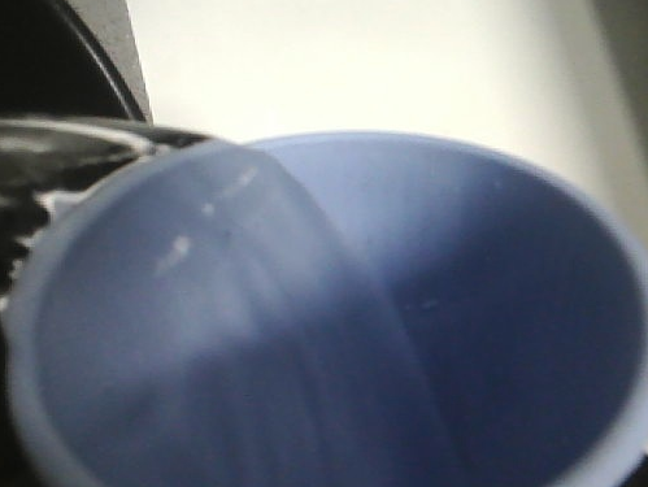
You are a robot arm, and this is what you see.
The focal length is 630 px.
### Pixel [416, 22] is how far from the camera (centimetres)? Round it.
It's about 37 cm away.

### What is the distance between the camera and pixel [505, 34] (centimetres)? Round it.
Somewhere near 34 cm.

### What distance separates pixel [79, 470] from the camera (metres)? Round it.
Looks like 0.08 m.

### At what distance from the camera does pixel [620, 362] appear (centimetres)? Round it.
Depth: 9 cm.

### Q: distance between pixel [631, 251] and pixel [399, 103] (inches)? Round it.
Close to 11 in.

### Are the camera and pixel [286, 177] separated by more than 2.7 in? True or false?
True

